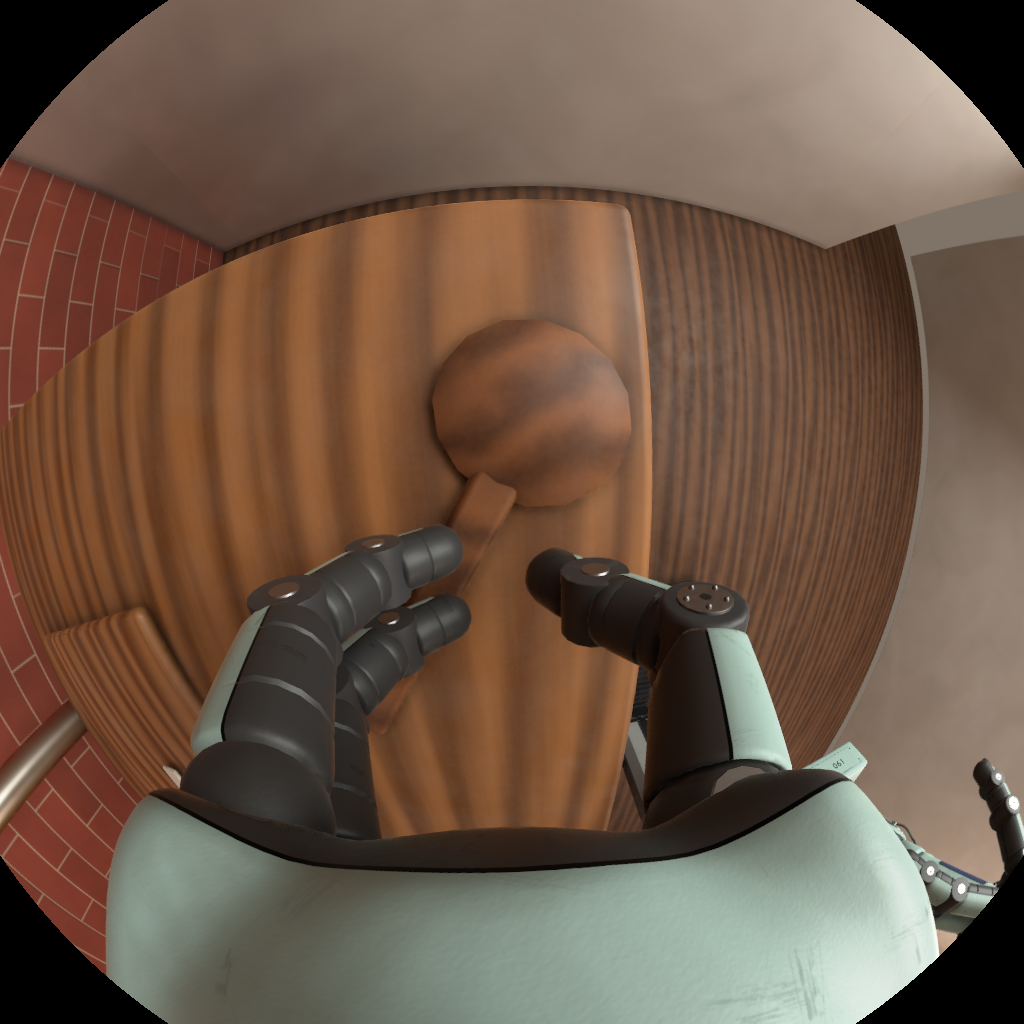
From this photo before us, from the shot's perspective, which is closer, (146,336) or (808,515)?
(146,336)

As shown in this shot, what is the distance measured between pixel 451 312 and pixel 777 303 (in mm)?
1454

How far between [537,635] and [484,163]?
1176 millimetres

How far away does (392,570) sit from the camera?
0.119 metres

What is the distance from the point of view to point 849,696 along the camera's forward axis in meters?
1.551

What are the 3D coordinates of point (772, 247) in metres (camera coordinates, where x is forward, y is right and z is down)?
(0.908, 0.990, -1.005)

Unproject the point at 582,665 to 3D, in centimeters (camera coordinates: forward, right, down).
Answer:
(21.3, 4.4, 9.5)

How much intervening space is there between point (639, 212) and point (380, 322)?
1242 mm

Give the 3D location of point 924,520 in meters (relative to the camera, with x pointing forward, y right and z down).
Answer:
(1.207, 2.430, 0.050)

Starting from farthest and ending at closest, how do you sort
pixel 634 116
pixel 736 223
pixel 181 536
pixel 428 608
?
pixel 736 223 → pixel 634 116 → pixel 181 536 → pixel 428 608

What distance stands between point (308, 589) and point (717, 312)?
1.345 metres

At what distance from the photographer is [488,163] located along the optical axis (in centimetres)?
72.1

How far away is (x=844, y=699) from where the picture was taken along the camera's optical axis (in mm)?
1550

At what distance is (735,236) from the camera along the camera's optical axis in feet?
2.963

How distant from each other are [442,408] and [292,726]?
0.146m

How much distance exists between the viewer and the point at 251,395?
0.163 m

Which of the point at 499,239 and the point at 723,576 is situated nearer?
the point at 499,239

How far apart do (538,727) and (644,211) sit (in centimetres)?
137.8

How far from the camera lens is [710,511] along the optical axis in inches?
45.28

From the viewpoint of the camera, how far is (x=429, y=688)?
213 millimetres

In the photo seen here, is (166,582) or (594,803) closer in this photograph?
(166,582)

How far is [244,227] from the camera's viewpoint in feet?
2.403

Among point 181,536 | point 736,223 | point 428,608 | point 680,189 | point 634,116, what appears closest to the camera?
point 428,608
